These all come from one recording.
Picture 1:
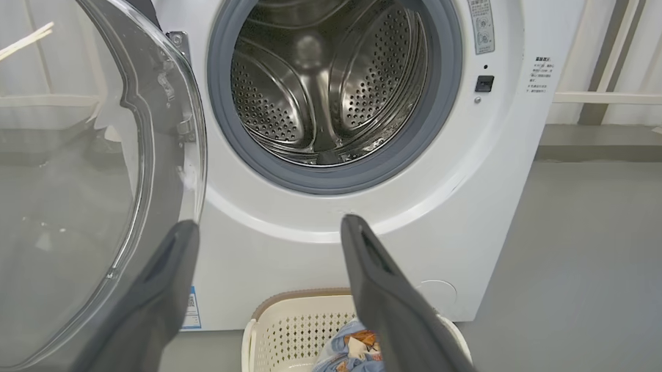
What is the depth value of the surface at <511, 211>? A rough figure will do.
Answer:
23 in from the camera.
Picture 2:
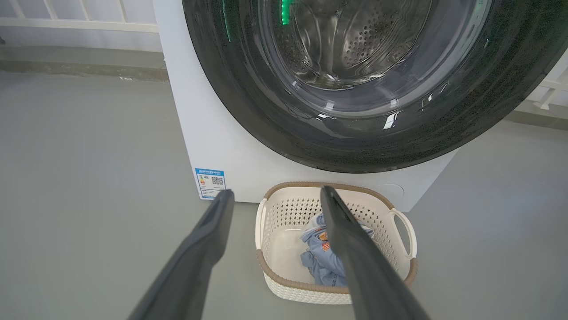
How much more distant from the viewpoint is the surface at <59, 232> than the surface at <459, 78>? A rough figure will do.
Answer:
Something like 6 in.
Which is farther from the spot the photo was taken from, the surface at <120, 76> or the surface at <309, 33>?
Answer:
The surface at <120, 76> is the more distant one.
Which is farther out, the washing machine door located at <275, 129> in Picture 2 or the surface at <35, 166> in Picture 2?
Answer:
My answer is the surface at <35, 166> in Picture 2.
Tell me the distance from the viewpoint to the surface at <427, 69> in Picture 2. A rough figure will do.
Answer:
It's roughly 14 in from the lens.
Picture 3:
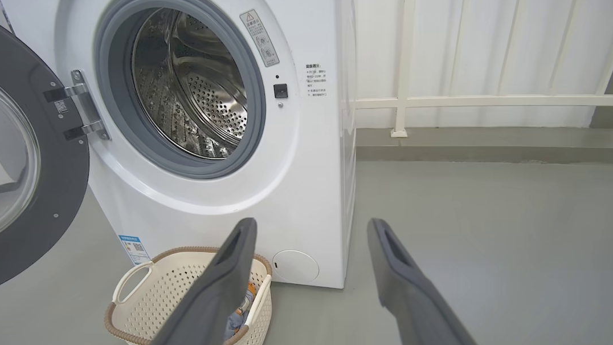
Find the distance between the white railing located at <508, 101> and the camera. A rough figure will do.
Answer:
That's 44 in.
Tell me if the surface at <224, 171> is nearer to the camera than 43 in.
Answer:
Yes
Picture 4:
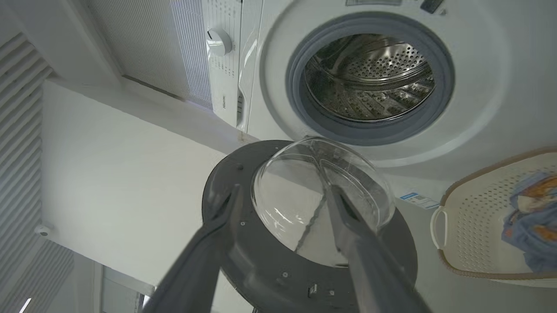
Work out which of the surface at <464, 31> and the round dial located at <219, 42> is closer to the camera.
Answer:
The surface at <464, 31> sits closer.
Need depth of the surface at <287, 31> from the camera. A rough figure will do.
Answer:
I'd say 16 in.
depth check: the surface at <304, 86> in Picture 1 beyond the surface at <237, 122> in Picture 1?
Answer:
Yes
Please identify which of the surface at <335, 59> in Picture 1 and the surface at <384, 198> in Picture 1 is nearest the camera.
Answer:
The surface at <384, 198> in Picture 1, it seems.
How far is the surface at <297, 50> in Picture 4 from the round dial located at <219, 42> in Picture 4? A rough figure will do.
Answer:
approx 7 in
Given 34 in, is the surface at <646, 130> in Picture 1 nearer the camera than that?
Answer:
No
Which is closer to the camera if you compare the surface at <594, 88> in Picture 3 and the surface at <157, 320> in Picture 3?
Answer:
The surface at <157, 320> in Picture 3 is closest.
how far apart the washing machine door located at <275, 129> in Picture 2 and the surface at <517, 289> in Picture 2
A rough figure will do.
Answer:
It comes to 26 in.
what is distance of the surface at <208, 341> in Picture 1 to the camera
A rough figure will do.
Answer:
About 25 in.
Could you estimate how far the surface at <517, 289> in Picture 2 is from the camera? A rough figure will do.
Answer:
19 in.
